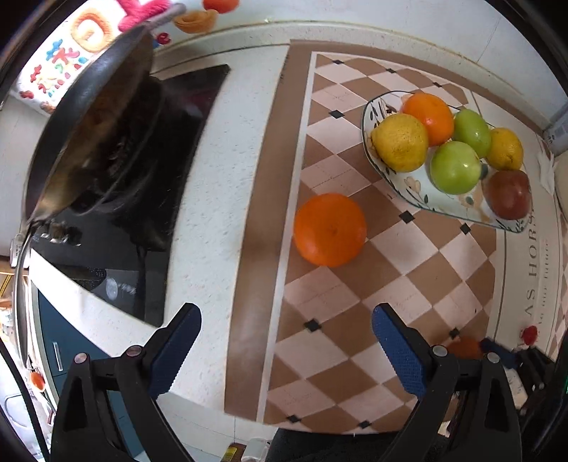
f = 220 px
camera-to-spot at (x=166, y=188) minus camera-to-spot at (x=381, y=236)? Give it in cm. around 4.2 cm
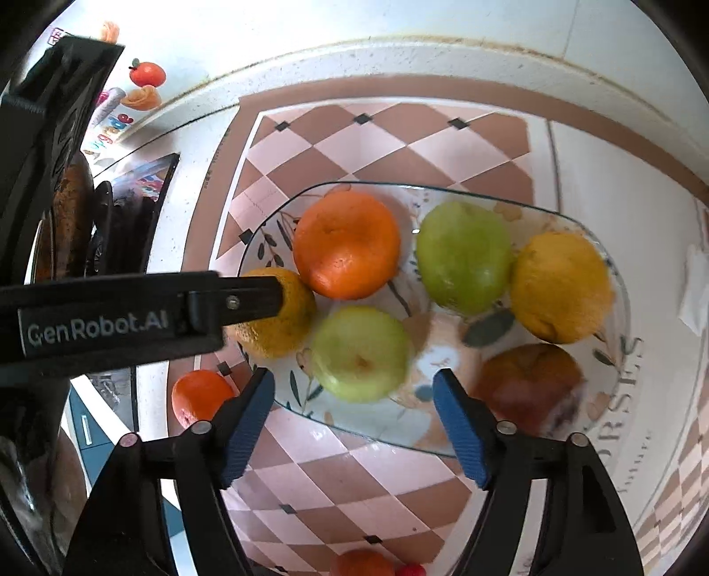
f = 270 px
camera-to-spot at (x=394, y=425) minus camera-to-spot at (x=322, y=349)? Give it in cm. around 2.6 cm
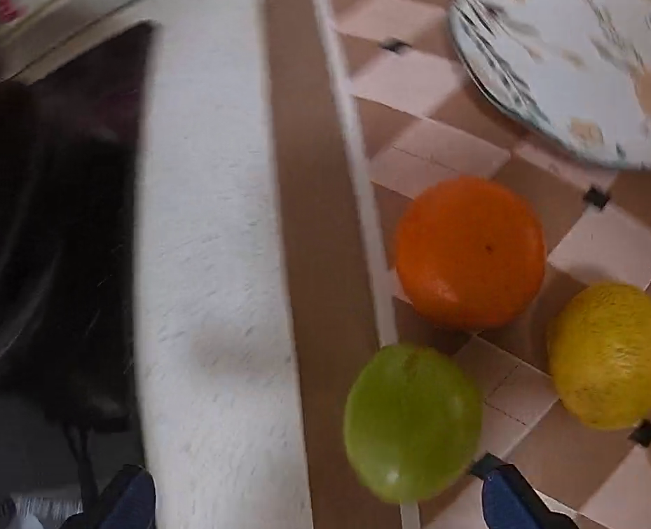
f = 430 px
camera-to-spot at (x=122, y=366) minus camera-to-spot at (x=459, y=273)? Give it in cm. around 7.1 cm
